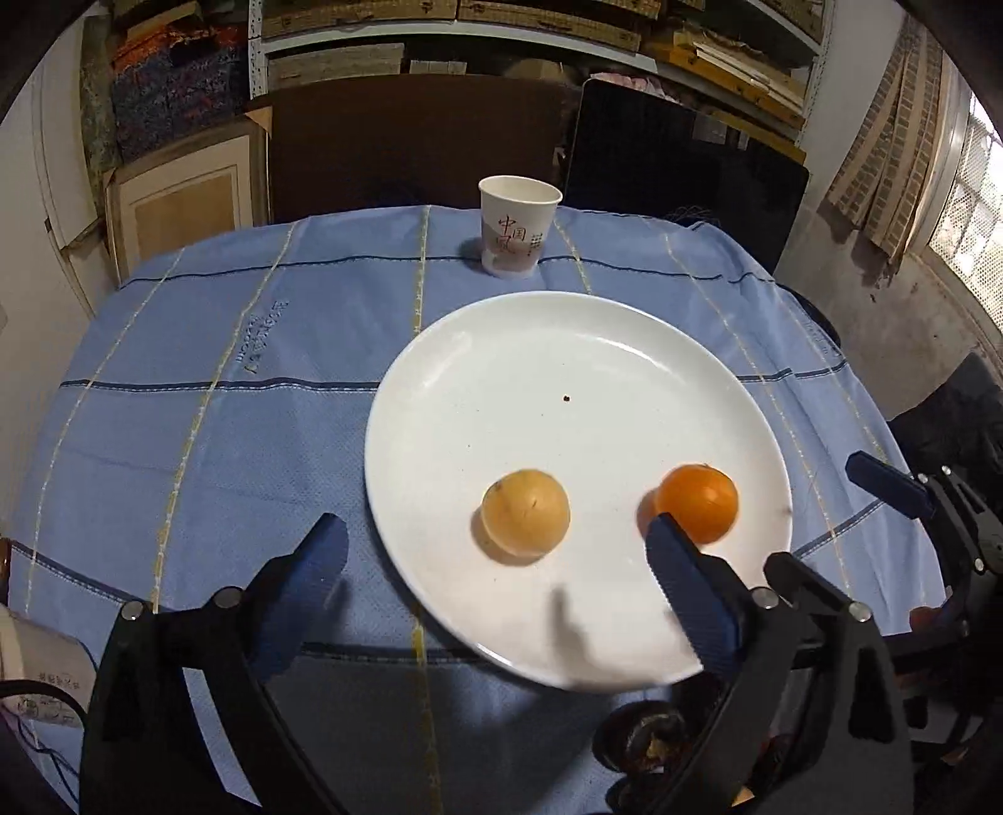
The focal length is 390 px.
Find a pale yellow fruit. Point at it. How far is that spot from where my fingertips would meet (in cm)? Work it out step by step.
Where the fingertips would meet: at (494, 513), depth ≈ 13.1 cm
Pale yellow fruit: at (524, 510), depth ≈ 16.0 cm
Ahead = object depth − fingertip depth = 16.0 − 13.1 = 2.9 cm
Right of the fingertips ≈ 1.3 cm
Down from the fingertips ≈ 0.7 cm
Distance = √(ahead² + right² + down²) = √(2.9² + 1.3² + 0.7²) = 3.3 cm
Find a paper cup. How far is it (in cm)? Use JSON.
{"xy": [517, 207], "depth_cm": 27.7}
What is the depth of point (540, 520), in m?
0.160
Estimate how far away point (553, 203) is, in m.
0.280
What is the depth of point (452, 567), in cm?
16.0
